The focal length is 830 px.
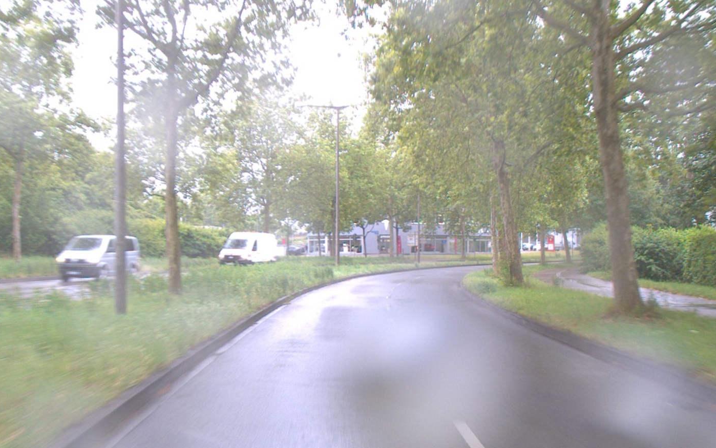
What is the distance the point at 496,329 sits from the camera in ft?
55.3

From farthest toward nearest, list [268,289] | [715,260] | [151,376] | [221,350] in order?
[715,260], [268,289], [221,350], [151,376]

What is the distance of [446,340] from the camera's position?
14.4m

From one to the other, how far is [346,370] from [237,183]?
5642 centimetres

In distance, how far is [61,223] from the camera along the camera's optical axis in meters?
52.7

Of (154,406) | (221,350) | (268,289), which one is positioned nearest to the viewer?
(154,406)

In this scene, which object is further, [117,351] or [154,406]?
[117,351]

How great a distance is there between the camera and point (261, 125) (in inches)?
2709

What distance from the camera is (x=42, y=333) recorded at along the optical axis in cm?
1132

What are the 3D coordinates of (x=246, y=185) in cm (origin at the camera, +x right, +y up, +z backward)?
(-955, 313, -7060)

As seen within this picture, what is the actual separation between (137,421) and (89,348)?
3033 mm

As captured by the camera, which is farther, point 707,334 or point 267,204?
point 267,204

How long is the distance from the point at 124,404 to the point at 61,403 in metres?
0.62

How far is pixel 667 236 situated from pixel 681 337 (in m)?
33.9

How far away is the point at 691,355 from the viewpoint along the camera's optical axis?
10.8 metres

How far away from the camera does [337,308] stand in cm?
2137

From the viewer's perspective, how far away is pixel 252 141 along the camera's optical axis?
65.6 metres

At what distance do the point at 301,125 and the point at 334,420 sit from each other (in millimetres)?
63797

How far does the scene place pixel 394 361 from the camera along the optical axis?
11.6m

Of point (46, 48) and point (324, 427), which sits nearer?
point (324, 427)

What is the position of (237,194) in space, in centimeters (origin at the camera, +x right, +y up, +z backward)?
(-960, 224, -6565)

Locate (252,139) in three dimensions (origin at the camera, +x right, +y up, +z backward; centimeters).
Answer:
(-845, 645, -6578)

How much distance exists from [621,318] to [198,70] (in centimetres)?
1393
